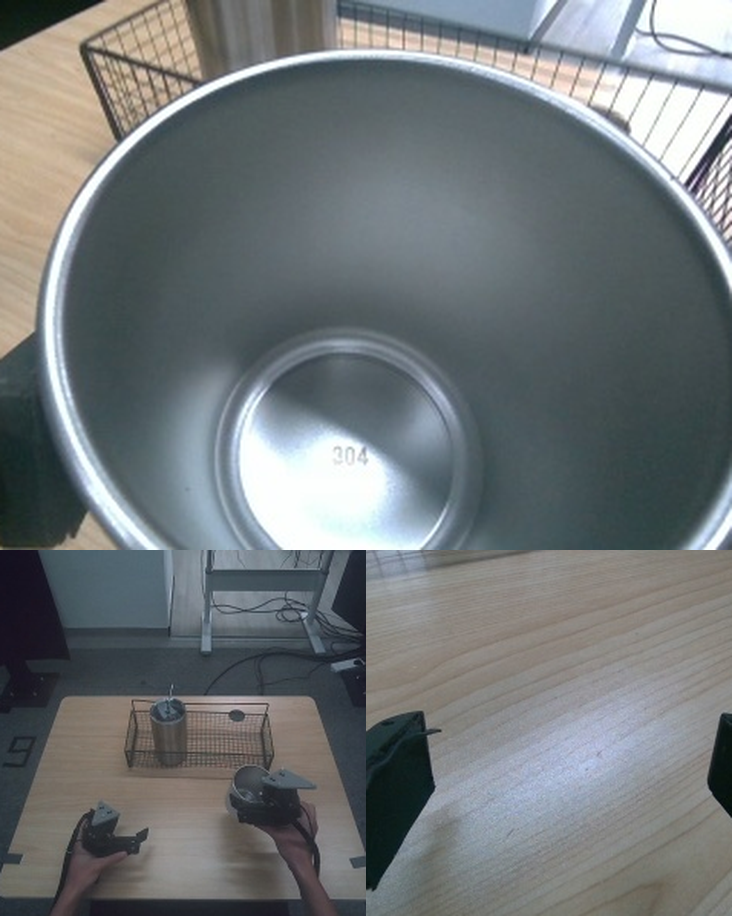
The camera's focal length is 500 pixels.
The segment joining the tumbler at column 261, row 28 and the spot at column 158, row 398 has a length of 0.23m.
Between the tumbler at column 261, row 28 and the spot at column 335, row 253, the lens is nearest to the spot at column 335, row 253.
The camera sees the spot at column 513, row 315 at a depth of 0.10m.
Comparing the spot at column 541, row 489 with the spot at column 307, row 303, the object at greater depth is the spot at column 307, row 303.
The z-distance from the camera to the spot at column 536, row 482 is 0.10m.
From where the picture was taken, the spot at column 296, row 237 is about 0.10m away.
